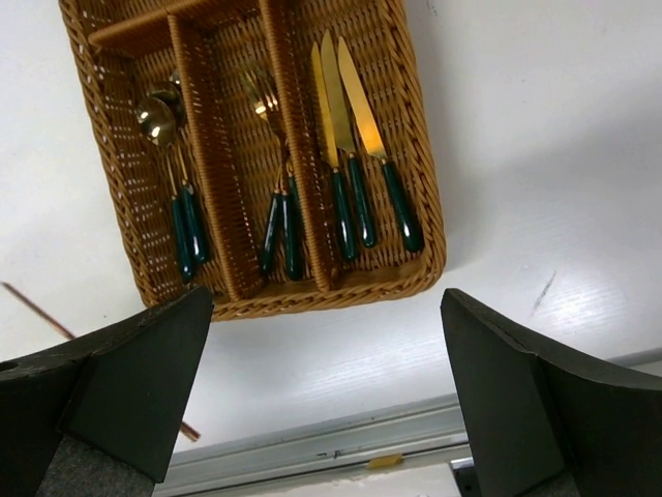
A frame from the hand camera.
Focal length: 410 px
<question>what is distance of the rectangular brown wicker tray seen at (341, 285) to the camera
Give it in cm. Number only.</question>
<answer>34.9</answer>
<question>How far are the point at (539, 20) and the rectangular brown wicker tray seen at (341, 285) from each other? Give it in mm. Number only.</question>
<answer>266</answer>
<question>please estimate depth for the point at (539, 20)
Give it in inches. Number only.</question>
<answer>12.6</answer>
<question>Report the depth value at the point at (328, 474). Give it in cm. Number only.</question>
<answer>44.9</answer>
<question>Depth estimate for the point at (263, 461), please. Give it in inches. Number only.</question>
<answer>18.5</answer>
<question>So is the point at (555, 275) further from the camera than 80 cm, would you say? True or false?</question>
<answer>False.</answer>
